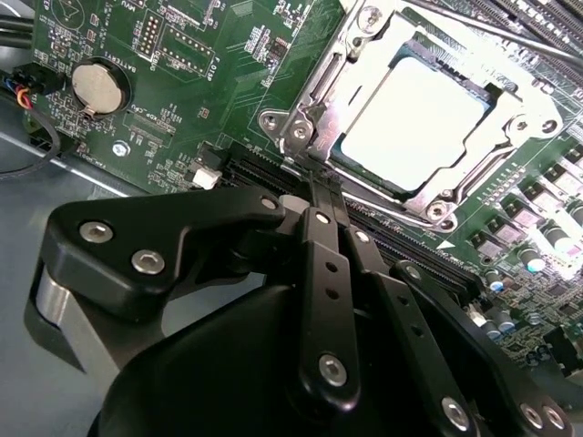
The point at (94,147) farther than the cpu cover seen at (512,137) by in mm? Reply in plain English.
About 27 mm further away.
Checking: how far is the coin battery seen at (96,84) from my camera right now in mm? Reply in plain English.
It's roughly 141 mm from the lens.
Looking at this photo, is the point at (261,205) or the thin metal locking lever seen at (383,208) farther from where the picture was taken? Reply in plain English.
It would be the thin metal locking lever seen at (383,208).
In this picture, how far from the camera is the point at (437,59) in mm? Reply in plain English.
126 mm.
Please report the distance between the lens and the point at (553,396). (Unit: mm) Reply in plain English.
199 mm, roughly.
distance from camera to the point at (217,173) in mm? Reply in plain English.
147 mm from the camera.
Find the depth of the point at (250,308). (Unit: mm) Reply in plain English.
78 mm.
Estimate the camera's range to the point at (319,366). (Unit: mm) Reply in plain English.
That's 63 mm.
